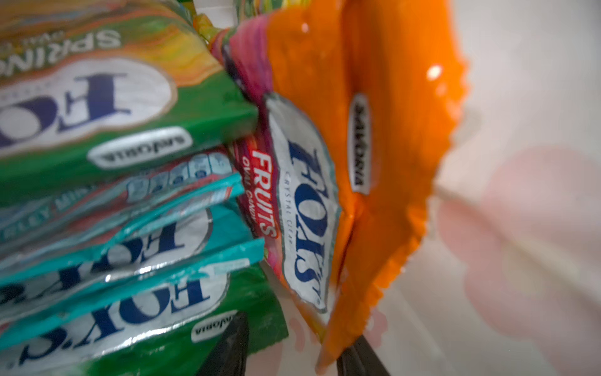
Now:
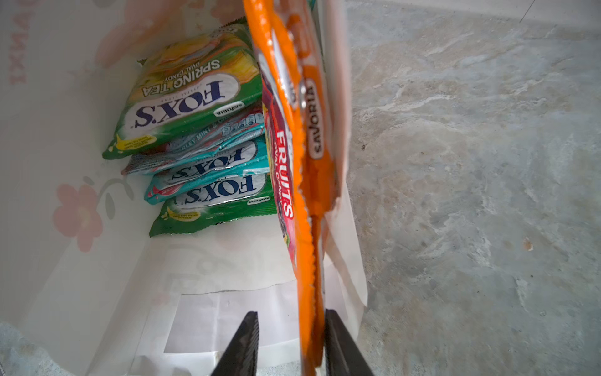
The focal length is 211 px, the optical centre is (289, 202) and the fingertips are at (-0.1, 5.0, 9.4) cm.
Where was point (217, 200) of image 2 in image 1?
[116, 339]
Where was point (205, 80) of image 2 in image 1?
[73, 71]
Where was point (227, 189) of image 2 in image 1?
[143, 305]
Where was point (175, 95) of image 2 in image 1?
out of view
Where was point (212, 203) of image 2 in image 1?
[103, 348]
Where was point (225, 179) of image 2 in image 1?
[138, 293]
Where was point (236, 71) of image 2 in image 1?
[165, 59]
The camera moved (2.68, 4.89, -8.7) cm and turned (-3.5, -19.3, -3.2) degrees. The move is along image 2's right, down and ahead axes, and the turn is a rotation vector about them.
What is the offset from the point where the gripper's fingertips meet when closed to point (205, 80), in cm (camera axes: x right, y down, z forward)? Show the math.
Same point in image 1: (73, 71)
Lens distortion: small
With the camera's turn undone = (73, 71) rotated by (3.5, 19.3, 3.2) degrees = (186, 76)
Shift in x = 186 - 205 = -19 px
Pixels from centre = 186 - 289 = -103 px
Depth = (focal length * move right - pixels from centre * move ahead) / shift = (211 * 2.68 - (-103) * (-8.7)) / (-19) = (565.48 - 896.1) / (-19) = -330.62 / (-19) = 17.4 cm
Right of the camera ~ -7.0 cm
Down from the camera ~ -9.4 cm
From the fingertips = (right, down, depth) - fingertips = (-7.0, -9.4, 17.4) - (-0.1, 5.0, 9.4) = (-6.9, -14.4, 8.0) cm
Would closing now pinch that exact spot? no
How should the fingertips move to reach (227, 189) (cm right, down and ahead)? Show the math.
Same point in image 1: (143, 305)
Lens distortion: small
With the camera's turn undone = (143, 305) rotated by (3.5, 19.3, 3.2) degrees = (229, 271)
Shift in y = 271 - 189 = 82 px
Pixels from centre = 271 - 202 = 69 px
Depth = (focal length * move down - pixels from centre * move ahead) / shift = (211 * 4.89 - 69 * (-8.7)) / 82 = (1031.79 - (-600.3)) / 82 = 1632.09 / 82 = 19.9 cm
Right of the camera = (x - centre x) * depth / focal length = (227 - 289) * 19.9 / 211 = -5.8 cm
Down from the camera = (y - centre y) * depth / focal length = (189 - 202) * 19.9 / 211 = -1.2 cm
From the fingertips = (right, down, depth) - fingertips = (-5.8, -1.2, 19.9) - (-0.1, 5.0, 9.4) = (-5.7, -6.2, 10.5) cm
Would closing now pinch that exact spot? no
